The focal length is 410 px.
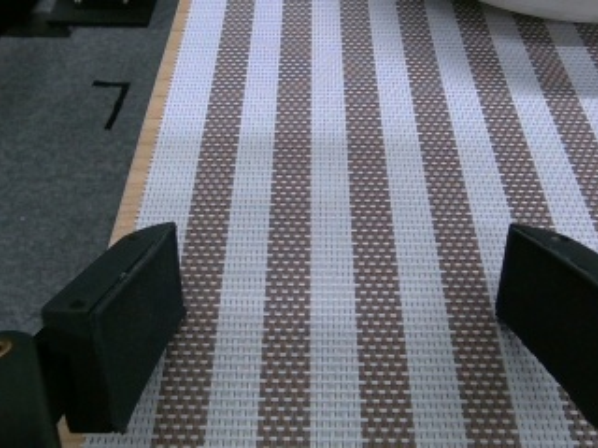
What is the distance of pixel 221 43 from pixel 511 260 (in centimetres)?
12.3

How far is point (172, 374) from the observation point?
3.66 inches

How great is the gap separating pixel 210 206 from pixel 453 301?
0.070 m

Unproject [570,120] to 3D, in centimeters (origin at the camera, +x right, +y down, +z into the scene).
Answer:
(8.9, -3.4, 13.0)

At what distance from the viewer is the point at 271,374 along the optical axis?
93mm

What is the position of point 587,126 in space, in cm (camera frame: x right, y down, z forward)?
(9.3, -3.2, 12.9)

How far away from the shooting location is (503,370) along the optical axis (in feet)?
0.304

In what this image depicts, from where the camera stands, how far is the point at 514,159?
0.122 meters

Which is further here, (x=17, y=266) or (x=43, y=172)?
(x=43, y=172)

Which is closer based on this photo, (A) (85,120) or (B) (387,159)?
(B) (387,159)

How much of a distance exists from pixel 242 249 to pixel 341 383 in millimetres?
42

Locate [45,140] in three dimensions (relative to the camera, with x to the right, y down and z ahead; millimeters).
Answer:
(-607, -200, 971)

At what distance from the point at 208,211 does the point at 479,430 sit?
0.085 meters

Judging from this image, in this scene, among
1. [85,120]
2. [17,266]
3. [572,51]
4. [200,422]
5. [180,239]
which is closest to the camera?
[200,422]

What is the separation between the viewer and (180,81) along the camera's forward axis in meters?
0.140

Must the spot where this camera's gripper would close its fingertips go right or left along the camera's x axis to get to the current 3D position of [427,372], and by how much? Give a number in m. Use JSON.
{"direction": "right", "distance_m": 0.018}

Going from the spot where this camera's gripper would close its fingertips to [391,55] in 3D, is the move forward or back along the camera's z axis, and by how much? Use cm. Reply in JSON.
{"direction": "forward", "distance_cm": 3.3}

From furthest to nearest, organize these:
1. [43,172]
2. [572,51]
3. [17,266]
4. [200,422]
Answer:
[43,172] → [17,266] → [572,51] → [200,422]

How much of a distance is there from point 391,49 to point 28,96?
1.183 meters

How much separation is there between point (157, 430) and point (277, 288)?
41mm

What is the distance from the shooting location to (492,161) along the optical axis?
122 mm

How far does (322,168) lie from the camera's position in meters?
0.121

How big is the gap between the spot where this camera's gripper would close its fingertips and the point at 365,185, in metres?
0.020

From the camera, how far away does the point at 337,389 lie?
0.091 meters

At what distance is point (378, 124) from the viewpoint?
130mm

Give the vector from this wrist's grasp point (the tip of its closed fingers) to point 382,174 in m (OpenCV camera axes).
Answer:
(0.013, -0.021, 0.008)

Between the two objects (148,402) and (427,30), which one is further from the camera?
(427,30)
